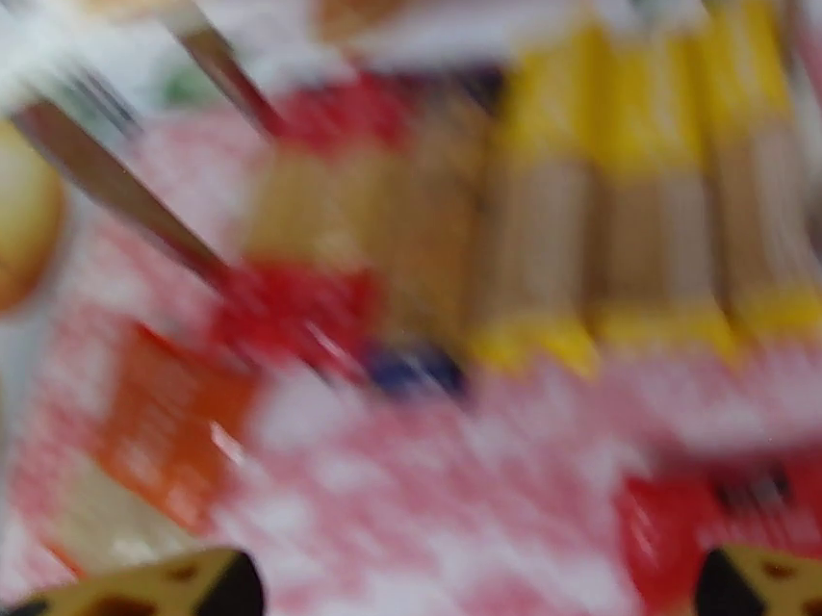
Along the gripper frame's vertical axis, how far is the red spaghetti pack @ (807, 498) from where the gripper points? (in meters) 0.179 meters down.
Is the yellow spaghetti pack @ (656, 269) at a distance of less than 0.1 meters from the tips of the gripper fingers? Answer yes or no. No.
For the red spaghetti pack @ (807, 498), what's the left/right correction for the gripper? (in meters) 0.191 meters to the right.
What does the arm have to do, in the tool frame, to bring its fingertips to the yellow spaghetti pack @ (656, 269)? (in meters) 0.104 meters to the right / 0.082 meters down / 0.279 meters forward.
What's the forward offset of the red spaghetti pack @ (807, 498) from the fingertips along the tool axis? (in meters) 0.172 meters.
